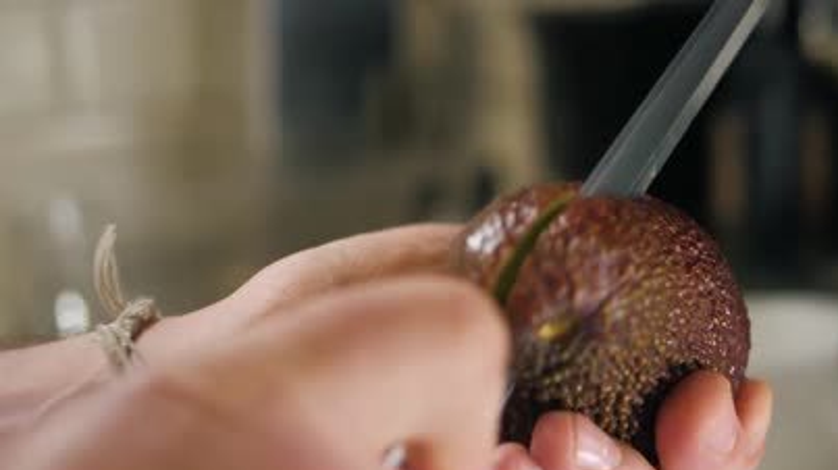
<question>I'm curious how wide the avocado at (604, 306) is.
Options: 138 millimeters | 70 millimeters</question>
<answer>70 millimeters</answer>
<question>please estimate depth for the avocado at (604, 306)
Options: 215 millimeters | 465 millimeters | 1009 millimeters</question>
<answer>465 millimeters</answer>
